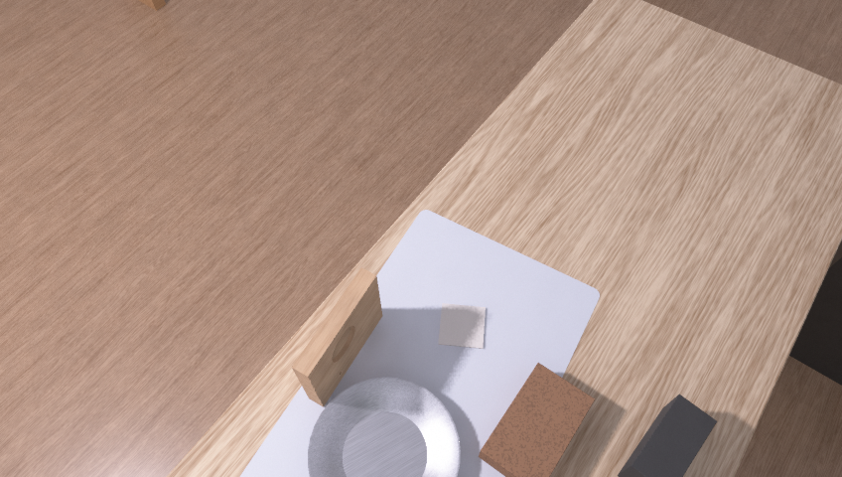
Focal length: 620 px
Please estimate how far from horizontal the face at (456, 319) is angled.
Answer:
0°
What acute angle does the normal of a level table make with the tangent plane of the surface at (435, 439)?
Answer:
65°
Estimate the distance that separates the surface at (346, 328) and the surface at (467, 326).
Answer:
20.1 centimetres
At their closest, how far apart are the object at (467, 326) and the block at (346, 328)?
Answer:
8.5 centimetres
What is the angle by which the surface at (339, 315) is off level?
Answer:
0°
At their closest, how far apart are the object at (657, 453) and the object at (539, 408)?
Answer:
7.1 centimetres
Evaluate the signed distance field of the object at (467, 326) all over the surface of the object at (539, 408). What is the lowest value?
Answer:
7.6 centimetres
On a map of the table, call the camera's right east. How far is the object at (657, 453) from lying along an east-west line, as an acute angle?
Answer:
49°
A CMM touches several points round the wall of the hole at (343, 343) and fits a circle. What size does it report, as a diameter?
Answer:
5.3 centimetres
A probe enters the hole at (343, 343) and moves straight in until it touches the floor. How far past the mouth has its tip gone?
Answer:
0.7 centimetres
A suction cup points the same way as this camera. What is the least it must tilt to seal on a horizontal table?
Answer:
31°
